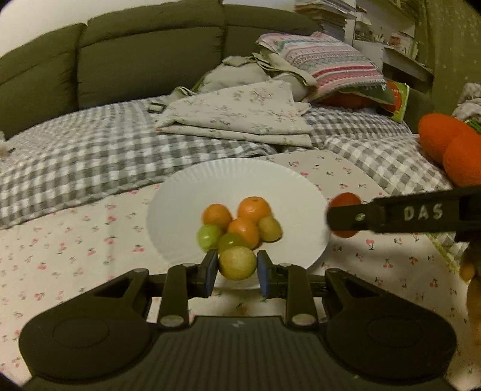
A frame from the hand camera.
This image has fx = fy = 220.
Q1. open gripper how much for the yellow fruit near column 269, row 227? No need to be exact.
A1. That'd be about 24 mm.

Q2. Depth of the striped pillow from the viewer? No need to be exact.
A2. It's about 494 mm away.

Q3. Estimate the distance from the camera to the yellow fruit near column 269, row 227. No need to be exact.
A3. Close to 237 mm.

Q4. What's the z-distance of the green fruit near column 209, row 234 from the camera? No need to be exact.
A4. Estimated at 219 mm.

